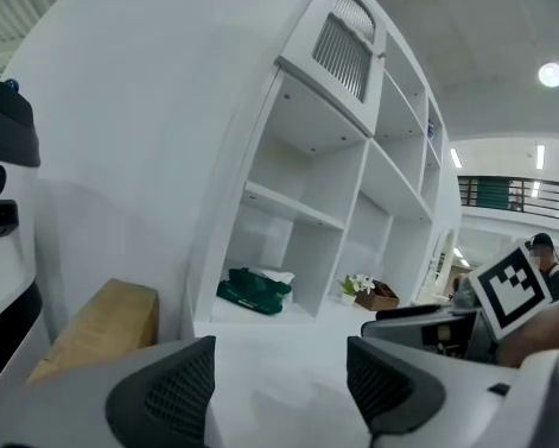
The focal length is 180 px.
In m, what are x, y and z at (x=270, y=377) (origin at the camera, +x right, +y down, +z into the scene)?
(-0.013, 0.193, 0.177)

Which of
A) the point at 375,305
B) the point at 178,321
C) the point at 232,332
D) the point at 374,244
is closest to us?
the point at 232,332

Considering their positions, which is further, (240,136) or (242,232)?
(242,232)

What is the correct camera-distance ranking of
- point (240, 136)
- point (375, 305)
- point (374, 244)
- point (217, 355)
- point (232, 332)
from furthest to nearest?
point (374, 244) → point (375, 305) → point (240, 136) → point (232, 332) → point (217, 355)

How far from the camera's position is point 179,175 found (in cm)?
51.3

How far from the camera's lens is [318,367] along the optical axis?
215 mm

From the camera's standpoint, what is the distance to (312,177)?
58.7 centimetres

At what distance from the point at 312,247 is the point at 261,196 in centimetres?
22.9

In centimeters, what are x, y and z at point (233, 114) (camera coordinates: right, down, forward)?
(-15.3, -37.2, 56.5)

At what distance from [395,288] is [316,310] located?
714 millimetres

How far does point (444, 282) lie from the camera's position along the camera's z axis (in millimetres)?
1756

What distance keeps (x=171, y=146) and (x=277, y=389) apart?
643 millimetres

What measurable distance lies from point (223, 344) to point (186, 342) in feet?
0.657

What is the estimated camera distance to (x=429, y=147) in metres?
0.715

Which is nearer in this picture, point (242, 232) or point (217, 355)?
point (217, 355)

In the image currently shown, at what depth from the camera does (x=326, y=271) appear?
417 mm

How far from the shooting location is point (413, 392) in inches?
1.14

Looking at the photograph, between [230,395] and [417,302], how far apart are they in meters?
1.859

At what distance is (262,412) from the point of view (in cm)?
12.1

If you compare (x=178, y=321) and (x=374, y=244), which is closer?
(x=178, y=321)

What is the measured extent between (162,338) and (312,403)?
1.979 feet

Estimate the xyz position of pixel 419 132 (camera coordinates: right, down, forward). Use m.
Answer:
(0.621, -0.436, 0.665)

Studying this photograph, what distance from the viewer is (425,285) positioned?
137.0 centimetres
